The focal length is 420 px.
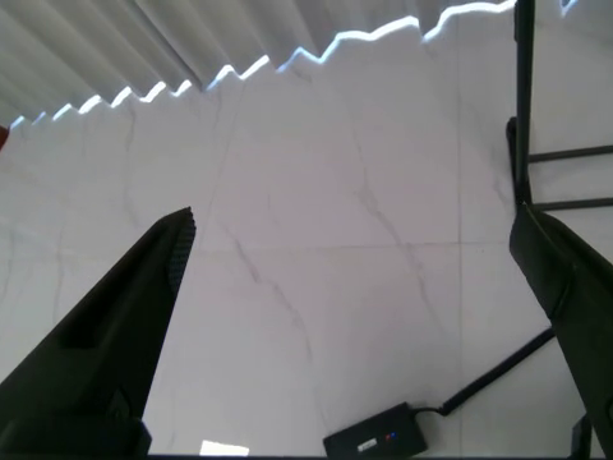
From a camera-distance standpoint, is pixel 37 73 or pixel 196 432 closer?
pixel 196 432

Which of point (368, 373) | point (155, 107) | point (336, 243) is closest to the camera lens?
point (368, 373)

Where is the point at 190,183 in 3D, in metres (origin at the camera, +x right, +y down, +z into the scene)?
(-0.415, -0.168, 1.511)

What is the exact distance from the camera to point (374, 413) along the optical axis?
93.4 cm

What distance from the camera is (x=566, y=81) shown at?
43.46 inches

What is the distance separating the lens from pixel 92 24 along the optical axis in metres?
1.568

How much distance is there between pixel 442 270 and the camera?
1.020 meters

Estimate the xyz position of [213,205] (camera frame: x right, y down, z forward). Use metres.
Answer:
(-0.312, -0.084, 1.419)

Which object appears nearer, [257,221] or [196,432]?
[196,432]

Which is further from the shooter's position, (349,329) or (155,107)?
(155,107)

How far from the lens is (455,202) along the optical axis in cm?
108.5

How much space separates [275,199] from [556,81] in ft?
2.877

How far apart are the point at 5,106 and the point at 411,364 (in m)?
2.292

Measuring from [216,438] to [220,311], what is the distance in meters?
0.341

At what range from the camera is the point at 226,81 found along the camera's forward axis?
167.5 centimetres

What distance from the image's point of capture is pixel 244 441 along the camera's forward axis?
1028 mm

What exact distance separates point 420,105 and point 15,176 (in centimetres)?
188.1

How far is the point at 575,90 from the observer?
1.081 metres

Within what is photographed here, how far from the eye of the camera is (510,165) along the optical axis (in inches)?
42.08

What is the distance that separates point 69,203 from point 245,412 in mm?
1209

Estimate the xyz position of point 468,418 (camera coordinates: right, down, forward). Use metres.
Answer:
(0.343, 0.399, 0.858)

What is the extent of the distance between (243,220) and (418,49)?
808mm

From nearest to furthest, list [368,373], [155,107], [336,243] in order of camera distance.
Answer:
[368,373] → [336,243] → [155,107]
